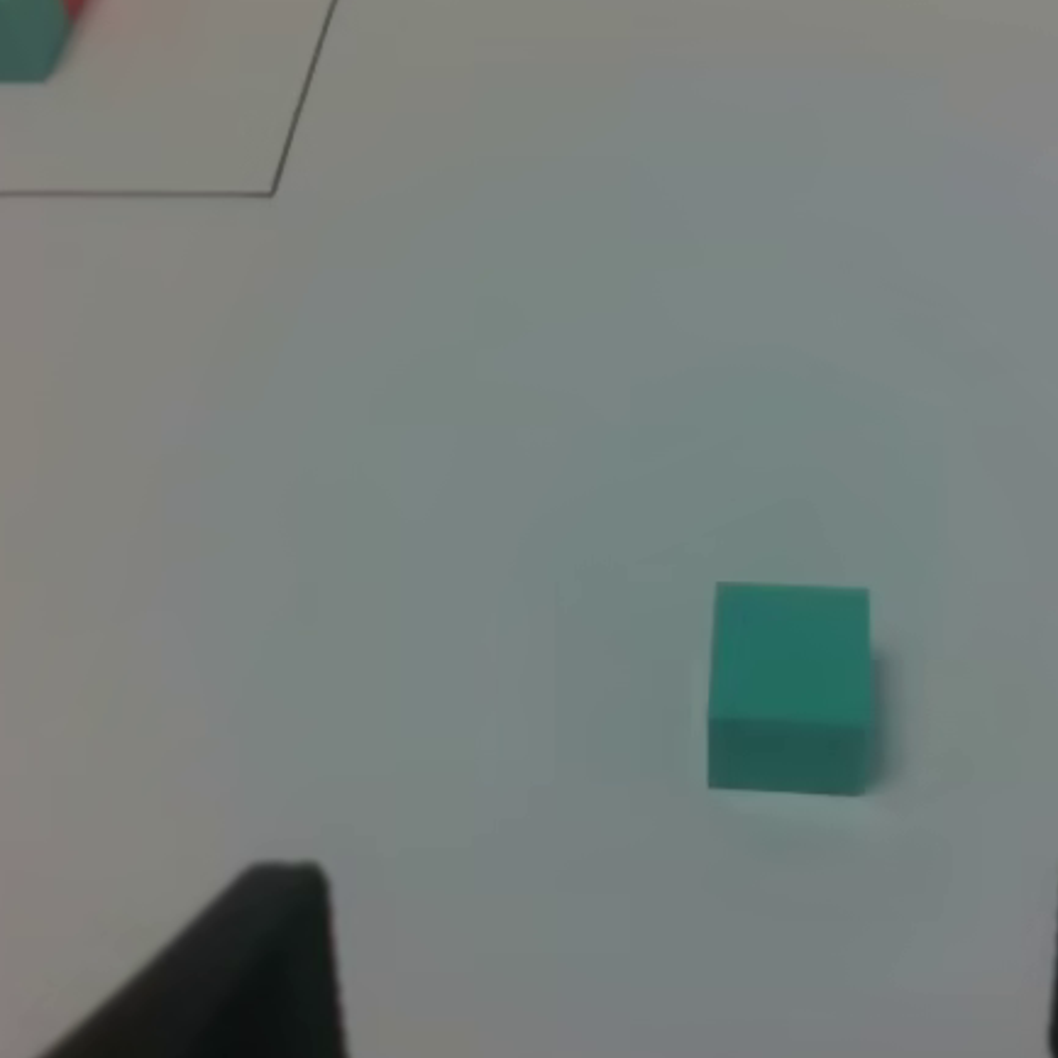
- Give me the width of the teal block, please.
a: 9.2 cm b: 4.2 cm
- b
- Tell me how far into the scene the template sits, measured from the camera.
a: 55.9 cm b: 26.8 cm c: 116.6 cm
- a
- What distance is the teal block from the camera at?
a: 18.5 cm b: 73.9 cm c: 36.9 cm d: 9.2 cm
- c
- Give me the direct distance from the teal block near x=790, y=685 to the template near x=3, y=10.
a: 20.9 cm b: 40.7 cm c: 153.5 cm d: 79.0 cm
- b
